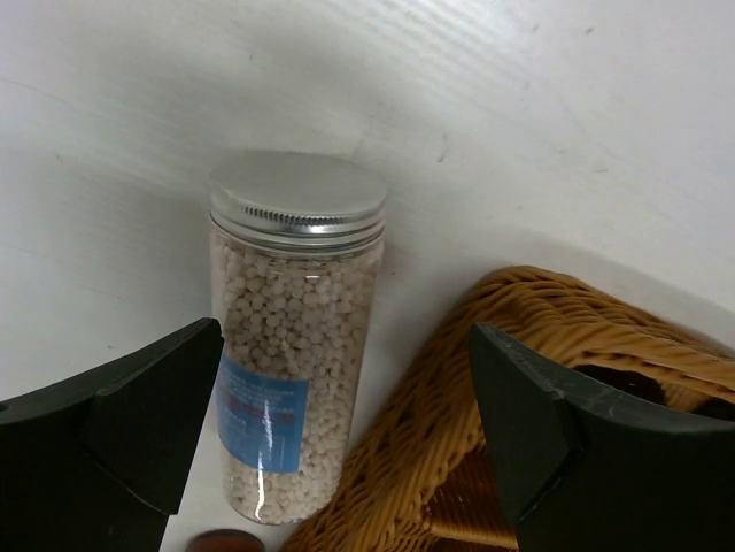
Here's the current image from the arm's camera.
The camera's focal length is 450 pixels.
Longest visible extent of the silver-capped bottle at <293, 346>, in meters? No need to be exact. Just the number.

0.16

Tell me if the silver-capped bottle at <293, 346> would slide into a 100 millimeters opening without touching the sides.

Yes

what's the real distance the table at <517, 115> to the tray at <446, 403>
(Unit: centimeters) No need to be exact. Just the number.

12

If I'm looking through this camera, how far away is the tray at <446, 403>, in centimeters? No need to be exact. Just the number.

19

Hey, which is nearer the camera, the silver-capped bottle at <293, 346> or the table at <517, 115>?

silver-capped bottle

